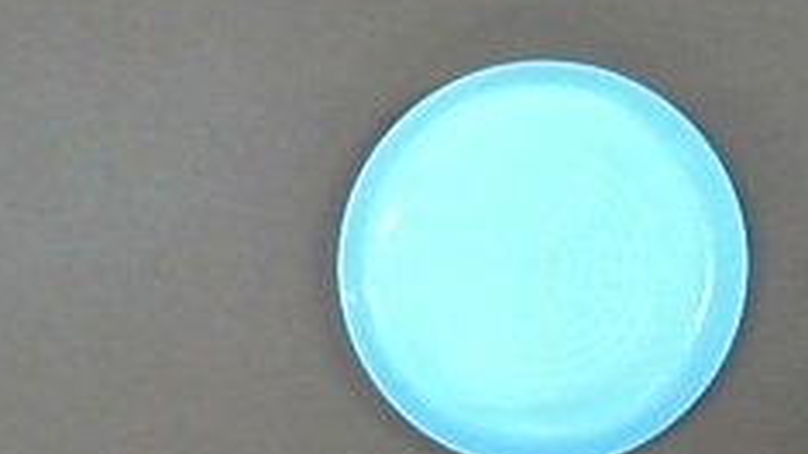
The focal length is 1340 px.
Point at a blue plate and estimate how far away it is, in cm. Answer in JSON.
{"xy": [541, 239], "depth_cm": 61.9}
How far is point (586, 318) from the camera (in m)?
0.620
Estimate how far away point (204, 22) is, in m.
0.622
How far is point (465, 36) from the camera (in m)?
0.619
